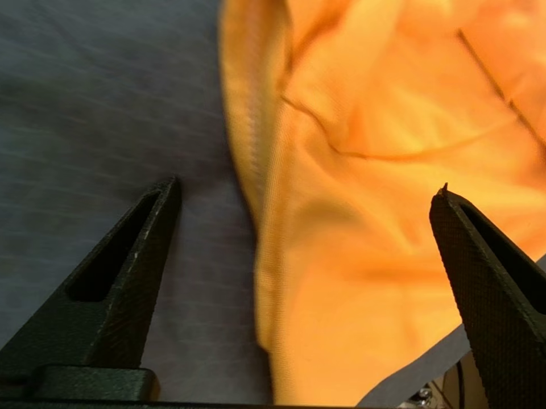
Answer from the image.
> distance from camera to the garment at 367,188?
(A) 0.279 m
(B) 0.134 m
B
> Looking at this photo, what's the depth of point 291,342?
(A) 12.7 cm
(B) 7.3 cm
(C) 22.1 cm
A
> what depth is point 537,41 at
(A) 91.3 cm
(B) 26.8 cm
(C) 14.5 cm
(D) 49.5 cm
C
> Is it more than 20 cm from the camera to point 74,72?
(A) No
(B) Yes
A
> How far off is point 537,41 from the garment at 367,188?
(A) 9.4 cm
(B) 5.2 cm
A
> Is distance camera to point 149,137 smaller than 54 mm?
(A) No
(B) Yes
A
